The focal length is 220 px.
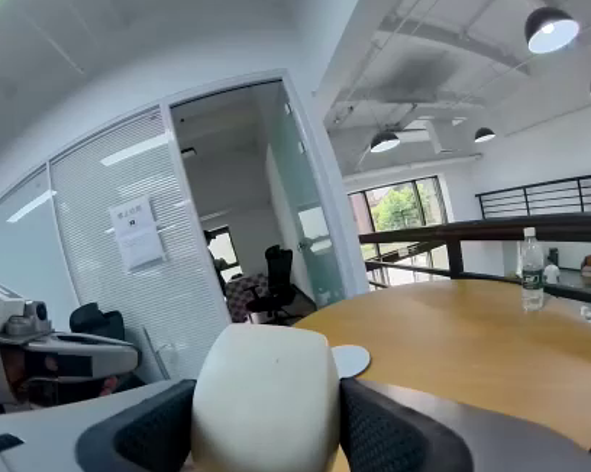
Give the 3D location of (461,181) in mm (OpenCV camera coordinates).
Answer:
(4593, -1624, 5448)

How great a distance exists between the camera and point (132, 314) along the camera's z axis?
1239 mm

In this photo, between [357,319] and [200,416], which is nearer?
[200,416]

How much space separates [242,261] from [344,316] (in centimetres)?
376.1

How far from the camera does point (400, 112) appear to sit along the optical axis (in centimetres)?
460.6

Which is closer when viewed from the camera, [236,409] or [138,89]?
[236,409]

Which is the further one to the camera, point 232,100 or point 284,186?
point 232,100

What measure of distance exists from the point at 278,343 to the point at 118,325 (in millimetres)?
1628

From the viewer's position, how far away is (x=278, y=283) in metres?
2.75

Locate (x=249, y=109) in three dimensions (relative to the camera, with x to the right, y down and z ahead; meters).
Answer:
(-0.716, -2.149, 3.455)

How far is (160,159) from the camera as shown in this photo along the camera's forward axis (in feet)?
4.49

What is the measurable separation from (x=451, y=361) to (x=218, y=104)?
3846mm

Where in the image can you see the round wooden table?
(490, 339)

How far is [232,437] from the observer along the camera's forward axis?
0.185 feet

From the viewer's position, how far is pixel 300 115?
5.226 ft

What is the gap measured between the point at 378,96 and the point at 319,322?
15.379 feet

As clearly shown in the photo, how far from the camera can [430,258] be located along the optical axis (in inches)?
226.95

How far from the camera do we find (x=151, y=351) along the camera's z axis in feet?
3.99
